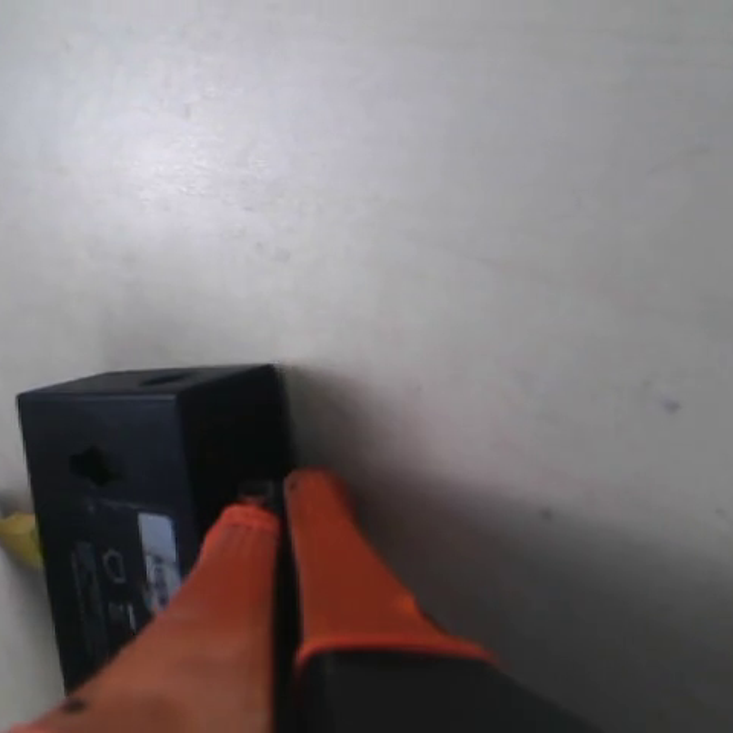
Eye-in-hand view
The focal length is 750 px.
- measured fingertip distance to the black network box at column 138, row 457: 28 mm.
